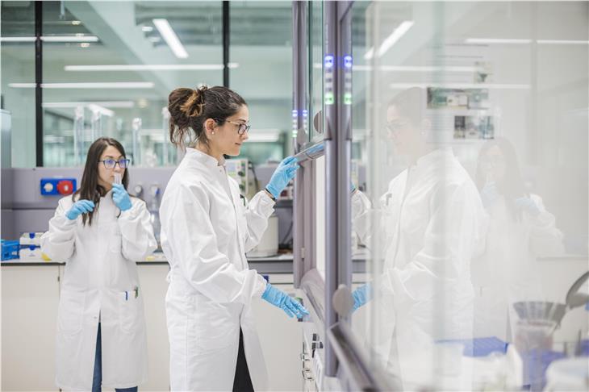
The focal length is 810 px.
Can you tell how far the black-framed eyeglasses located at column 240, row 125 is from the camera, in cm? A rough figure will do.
306 cm
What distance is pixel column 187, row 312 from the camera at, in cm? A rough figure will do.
297 cm
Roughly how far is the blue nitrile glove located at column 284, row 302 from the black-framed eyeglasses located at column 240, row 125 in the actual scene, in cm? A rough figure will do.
68 cm
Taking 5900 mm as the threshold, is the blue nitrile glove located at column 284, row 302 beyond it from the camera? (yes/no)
No
